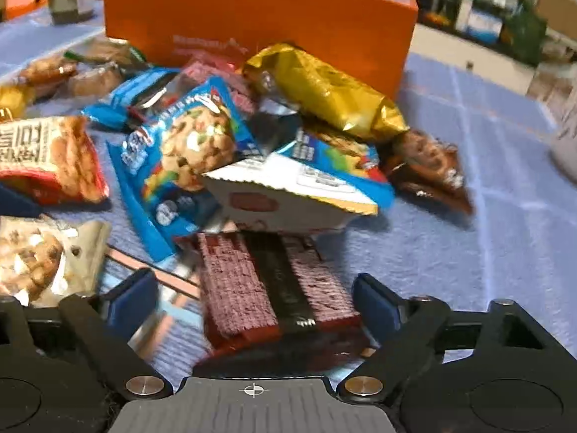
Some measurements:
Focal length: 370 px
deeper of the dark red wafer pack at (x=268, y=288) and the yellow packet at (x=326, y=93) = yellow packet
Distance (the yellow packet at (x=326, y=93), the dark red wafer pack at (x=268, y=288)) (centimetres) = 12.2
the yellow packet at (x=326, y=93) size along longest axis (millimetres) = 105
